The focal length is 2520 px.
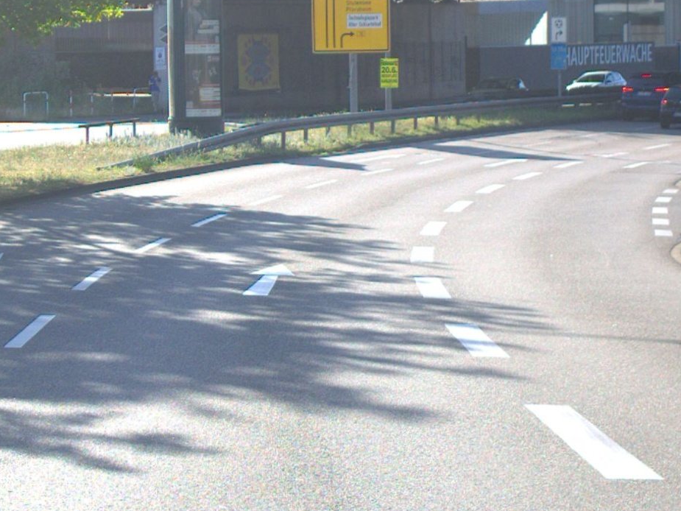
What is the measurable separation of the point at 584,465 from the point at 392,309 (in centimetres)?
984

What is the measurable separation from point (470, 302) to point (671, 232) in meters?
13.6

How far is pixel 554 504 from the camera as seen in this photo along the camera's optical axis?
10.8 meters

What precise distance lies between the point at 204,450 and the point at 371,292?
11841 millimetres

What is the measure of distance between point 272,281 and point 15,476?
45.2 ft

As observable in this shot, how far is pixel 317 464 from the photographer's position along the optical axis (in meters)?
11.9

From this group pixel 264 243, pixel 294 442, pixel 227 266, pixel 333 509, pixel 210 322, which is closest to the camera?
pixel 333 509

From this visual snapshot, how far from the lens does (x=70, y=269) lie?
84.1 feet

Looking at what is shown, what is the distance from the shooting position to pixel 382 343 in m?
18.5

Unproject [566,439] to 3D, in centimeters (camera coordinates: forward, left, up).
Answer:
(1299, -115, -93)

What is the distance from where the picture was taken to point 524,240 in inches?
1325

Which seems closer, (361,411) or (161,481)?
(161,481)

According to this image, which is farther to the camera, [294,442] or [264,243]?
[264,243]

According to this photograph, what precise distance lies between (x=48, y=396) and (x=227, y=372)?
6.29 feet

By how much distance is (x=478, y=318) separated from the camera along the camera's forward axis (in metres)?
21.0

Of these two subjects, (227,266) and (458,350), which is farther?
(227,266)

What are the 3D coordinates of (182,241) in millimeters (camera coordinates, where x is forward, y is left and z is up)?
(31201, 1957, 162)

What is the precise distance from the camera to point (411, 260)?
28988 mm

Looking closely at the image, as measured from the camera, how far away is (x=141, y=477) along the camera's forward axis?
11.3 m

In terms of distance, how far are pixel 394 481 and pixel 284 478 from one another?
489 mm

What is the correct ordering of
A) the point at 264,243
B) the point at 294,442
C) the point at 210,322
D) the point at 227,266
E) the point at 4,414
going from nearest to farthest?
the point at 294,442
the point at 4,414
the point at 210,322
the point at 227,266
the point at 264,243

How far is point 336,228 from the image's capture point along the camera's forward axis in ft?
115

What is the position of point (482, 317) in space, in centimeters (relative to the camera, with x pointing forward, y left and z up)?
(2108, -118, -51)
